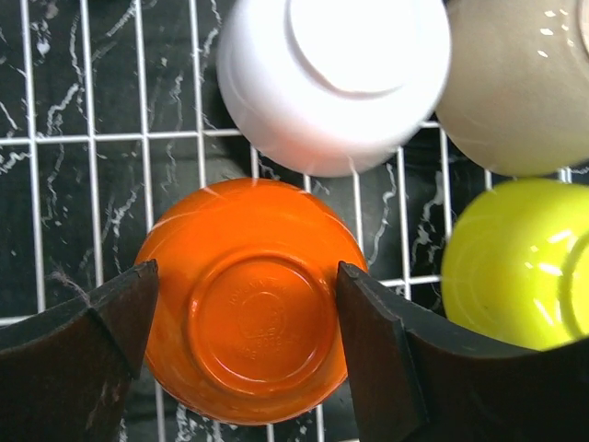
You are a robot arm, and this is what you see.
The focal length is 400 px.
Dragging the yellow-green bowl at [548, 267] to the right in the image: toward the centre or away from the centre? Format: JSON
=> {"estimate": "away from the centre"}
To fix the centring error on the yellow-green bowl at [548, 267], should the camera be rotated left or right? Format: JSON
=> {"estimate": "right"}
